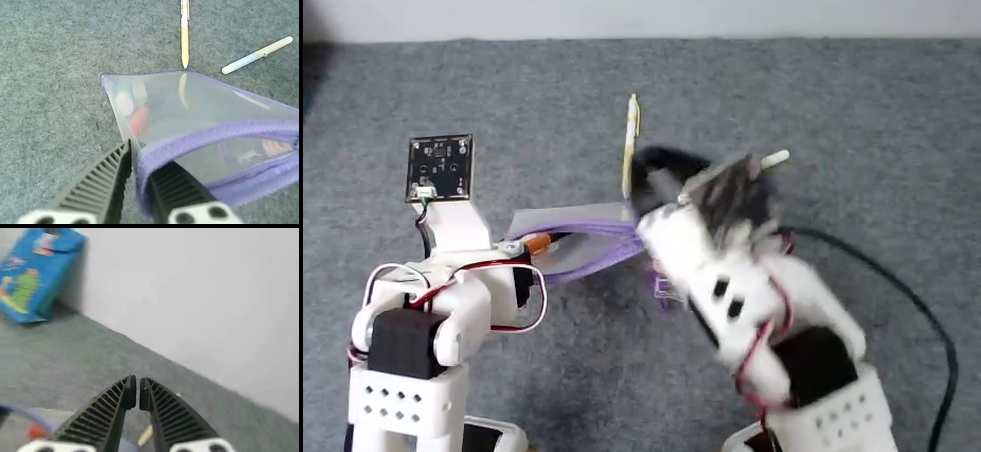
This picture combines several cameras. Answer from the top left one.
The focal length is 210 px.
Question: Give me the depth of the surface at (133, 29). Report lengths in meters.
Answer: 0.319 meters

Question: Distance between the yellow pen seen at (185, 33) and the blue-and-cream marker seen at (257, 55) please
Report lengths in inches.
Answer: 4.6 inches

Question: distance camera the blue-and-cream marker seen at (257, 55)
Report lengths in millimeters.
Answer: 328 millimeters

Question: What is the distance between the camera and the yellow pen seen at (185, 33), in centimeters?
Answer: 32.2 centimeters

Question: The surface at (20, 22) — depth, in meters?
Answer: 0.296 meters

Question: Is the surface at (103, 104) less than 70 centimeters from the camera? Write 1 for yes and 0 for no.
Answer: 1

